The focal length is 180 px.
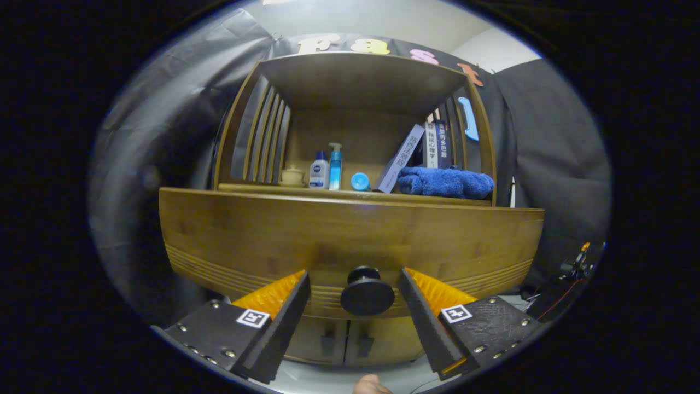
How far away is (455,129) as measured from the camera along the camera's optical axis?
0.406 metres

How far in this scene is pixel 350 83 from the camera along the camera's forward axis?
42.3 cm

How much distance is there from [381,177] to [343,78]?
37.0 centimetres

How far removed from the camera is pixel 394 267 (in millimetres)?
151

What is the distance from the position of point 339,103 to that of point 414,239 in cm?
61.7

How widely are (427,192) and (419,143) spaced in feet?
0.990

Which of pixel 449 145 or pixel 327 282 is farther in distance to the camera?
pixel 449 145

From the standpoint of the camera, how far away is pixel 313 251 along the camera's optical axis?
0.482ft

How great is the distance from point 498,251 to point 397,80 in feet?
1.720

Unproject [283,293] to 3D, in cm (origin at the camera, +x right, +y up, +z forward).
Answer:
(-4.9, -7.0, 10.1)

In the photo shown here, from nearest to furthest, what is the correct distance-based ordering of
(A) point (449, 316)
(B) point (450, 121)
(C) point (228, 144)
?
(A) point (449, 316), (C) point (228, 144), (B) point (450, 121)

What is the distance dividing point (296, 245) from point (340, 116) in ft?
2.072

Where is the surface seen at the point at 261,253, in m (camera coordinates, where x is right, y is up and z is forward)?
(-0.087, -0.053, 0.146)

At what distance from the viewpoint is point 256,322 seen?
0.185 ft

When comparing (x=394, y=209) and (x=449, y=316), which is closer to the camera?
(x=449, y=316)

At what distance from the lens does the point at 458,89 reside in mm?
353

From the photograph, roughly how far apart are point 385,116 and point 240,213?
66.5 centimetres

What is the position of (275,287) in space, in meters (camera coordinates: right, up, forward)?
(-0.057, -0.069, 0.108)

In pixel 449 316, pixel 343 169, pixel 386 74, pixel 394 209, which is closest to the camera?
pixel 449 316

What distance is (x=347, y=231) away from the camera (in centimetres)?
14.5

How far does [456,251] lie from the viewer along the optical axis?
152 millimetres

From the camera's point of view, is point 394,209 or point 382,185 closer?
point 394,209

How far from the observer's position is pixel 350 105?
1.861 ft
